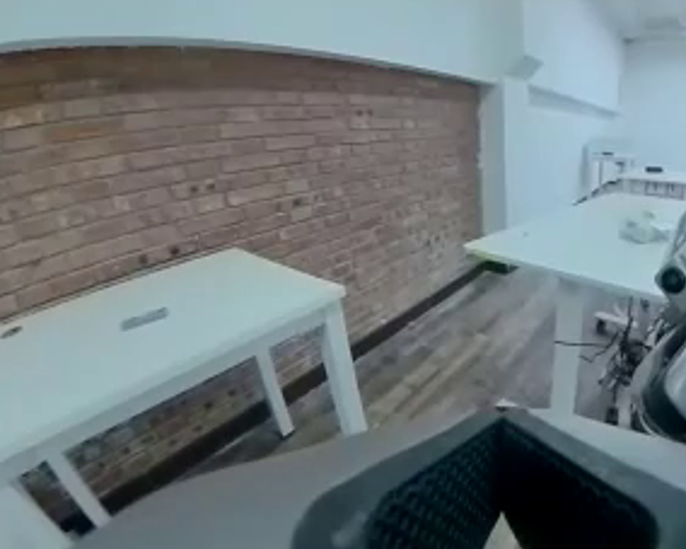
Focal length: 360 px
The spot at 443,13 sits 162 centimetres from the camera.
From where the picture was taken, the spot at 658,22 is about 319 centimetres away.
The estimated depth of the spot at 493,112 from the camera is 217 centimetres.
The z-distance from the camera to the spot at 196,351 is 69 centimetres.
